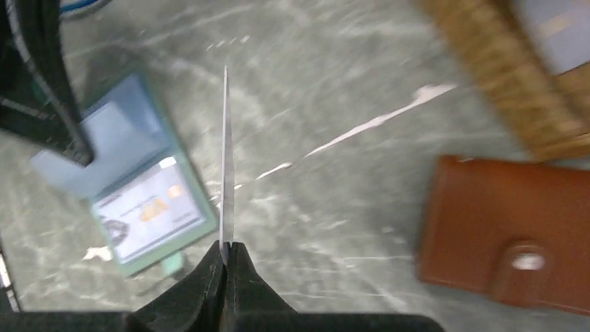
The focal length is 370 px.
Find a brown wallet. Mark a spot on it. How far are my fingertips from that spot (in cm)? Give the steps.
Where the fingertips would meet: pixel (228, 249), depth ≈ 14.9 cm
Brown wallet: pixel (511, 235), depth ≈ 20.6 cm
Ahead = object depth − fingertip depth = 20.6 − 14.9 = 5.7 cm
Right of the fingertips ≈ 15.6 cm
Down from the fingertips ≈ -0.1 cm
Total distance = √(ahead² + right² + down²) = √(5.7² + 15.6² + (-0.1)²) = 16.6 cm
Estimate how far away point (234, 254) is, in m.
0.125
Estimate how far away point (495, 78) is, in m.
0.191
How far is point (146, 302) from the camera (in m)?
0.323
